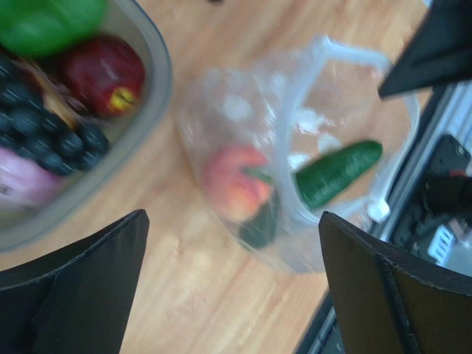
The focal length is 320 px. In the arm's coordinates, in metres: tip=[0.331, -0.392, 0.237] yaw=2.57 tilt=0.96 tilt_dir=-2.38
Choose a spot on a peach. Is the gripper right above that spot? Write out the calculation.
Peach: at (238, 192)
Going straight down, the gripper lands at: (172, 205)
Gap right in the image ≈ 0.045 m
Gap up in the image ≈ 0.015 m
Image right, in the arm's axes = (cos(yaw), sin(yaw)) = (cos(2.57), sin(2.57)) = (-0.841, 0.541)
Image up, in the arm's axes = (-sin(yaw), cos(yaw)) = (-0.541, -0.841)
Move = gap right × image right + gap up × image up = 0.045 × (-0.841, 0.541) + 0.015 × (-0.541, -0.841) = (-0.046, 0.012) m
Goal = tip + move = (0.331, -0.392) + (-0.046, 0.012) = (0.285, -0.380) m
Length of the move = √((-0.046)² + 0.012²) = 0.048 m
Lined up (within 0.02 m)? 0.048 ≥ 0.02, so no
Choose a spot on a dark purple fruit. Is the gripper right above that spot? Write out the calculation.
Dark purple fruit: at (26, 118)
Going straight down, the gripper lands at: (172, 205)
Gap right in the image ≈ -0.113 m
Gap up in the image ≈ 0.061 m
Image right, in the arm's axes = (cos(yaw), sin(yaw)) = (cos(2.57), sin(2.57)) = (-0.841, 0.541)
Image up, in the arm's axes = (-sin(yaw), cos(yaw)) = (-0.541, -0.841)
Move = gap right × image right + gap up × image up = -0.113 × (-0.841, 0.541) + 0.061 × (-0.541, -0.841) = (0.062, -0.112) m
Goal = tip + move = (0.331, -0.392) + (0.062, -0.112) = (0.393, -0.504) m
Length of the move = √(0.062² + (-0.112)²) = 0.128 m
Lined up (within 0.02 m)? 0.128 ≥ 0.02, so no
